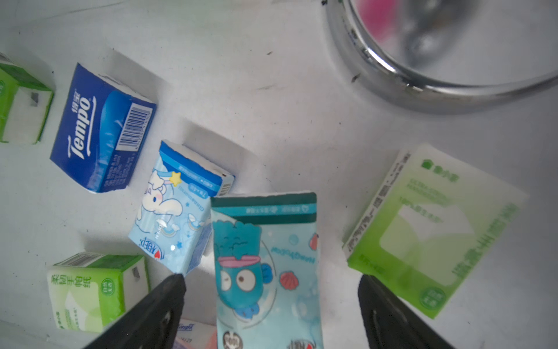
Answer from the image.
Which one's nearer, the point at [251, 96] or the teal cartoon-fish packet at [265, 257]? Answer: teal cartoon-fish packet at [265, 257]
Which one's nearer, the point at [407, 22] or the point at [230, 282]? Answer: point at [230, 282]
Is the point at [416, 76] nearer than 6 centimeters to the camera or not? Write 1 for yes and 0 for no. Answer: 0
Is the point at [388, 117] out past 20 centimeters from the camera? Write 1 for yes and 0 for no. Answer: 0
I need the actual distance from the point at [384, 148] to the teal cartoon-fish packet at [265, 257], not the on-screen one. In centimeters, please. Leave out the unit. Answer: 9.8
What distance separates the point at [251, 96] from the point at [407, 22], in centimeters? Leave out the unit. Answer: 10.6
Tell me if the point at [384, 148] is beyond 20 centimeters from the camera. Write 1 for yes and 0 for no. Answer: 0
